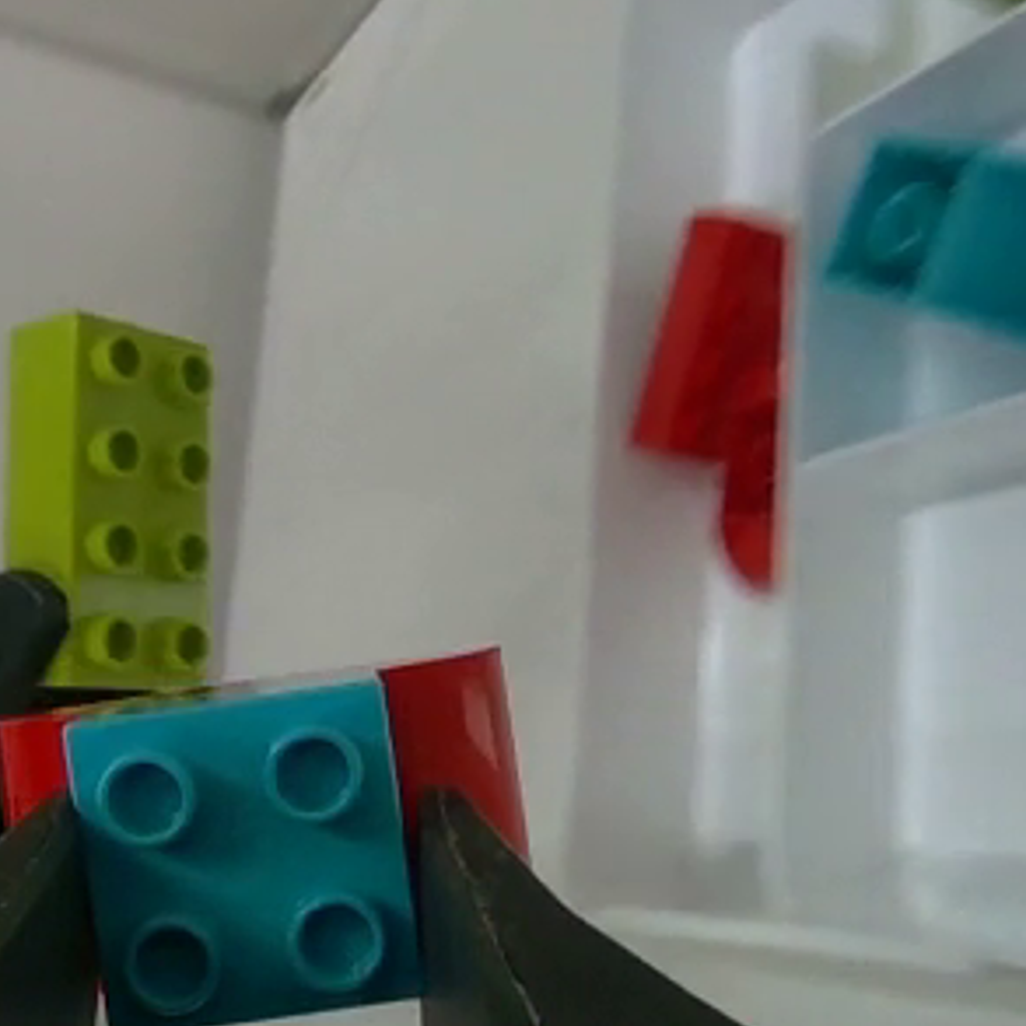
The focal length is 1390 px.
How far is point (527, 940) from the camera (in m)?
0.100
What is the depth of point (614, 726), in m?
0.366
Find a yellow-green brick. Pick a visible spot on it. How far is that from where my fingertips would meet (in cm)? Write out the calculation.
Where the fingertips would meet: at (262, 819), depth ≈ 14.9 cm
Yellow-green brick: at (106, 393), depth ≈ 23.6 cm
Forward = object depth - fingertip depth = 23.6 - 14.9 = 8.7 cm
Right of the fingertips ≈ -3.0 cm
Down from the fingertips ≈ -6.1 cm
Straight-line distance = √(forward² + right² + down²) = √(8.7² + (-3.0)² + (-6.1)²) = 11.0 cm
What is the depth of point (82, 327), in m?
0.231
